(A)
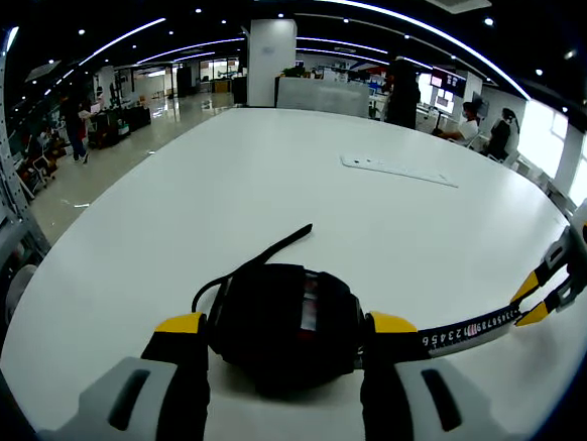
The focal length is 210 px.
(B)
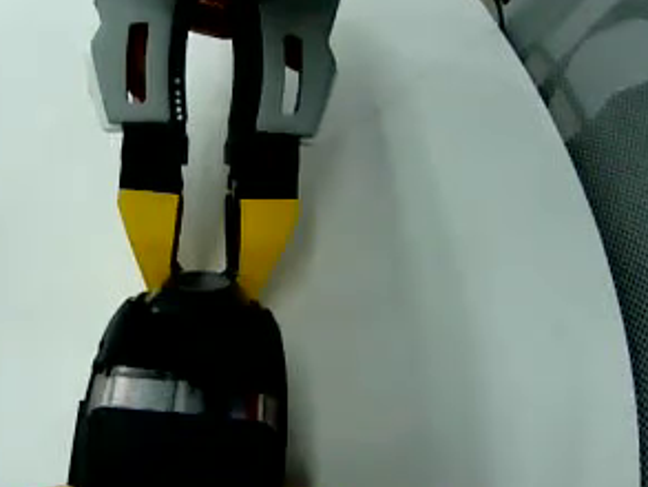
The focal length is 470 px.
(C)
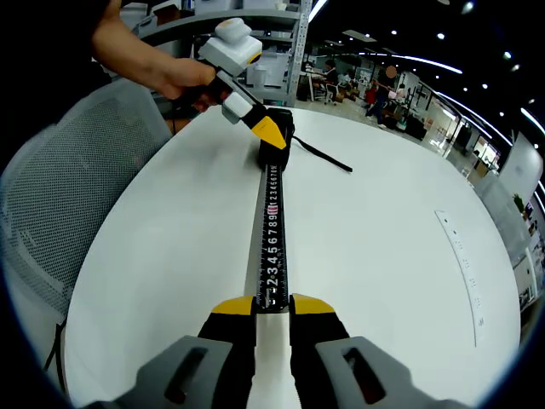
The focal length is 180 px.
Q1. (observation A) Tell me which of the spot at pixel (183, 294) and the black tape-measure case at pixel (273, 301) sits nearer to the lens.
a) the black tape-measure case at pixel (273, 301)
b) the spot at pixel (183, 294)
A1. a)

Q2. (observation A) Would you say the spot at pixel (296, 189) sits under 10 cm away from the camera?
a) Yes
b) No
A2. b)

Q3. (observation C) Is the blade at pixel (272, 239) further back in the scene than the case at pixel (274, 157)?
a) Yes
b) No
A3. b)

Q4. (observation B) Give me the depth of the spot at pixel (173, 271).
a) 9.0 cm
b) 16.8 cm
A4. b)

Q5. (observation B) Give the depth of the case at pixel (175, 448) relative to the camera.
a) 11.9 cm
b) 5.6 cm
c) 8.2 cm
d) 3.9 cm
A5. c)

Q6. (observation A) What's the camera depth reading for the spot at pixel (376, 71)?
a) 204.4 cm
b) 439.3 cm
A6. b)

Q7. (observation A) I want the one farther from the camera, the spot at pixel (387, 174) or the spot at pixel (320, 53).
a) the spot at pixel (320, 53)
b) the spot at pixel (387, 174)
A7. a)

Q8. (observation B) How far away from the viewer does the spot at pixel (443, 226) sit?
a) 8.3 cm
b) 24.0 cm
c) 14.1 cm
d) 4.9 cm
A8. b)

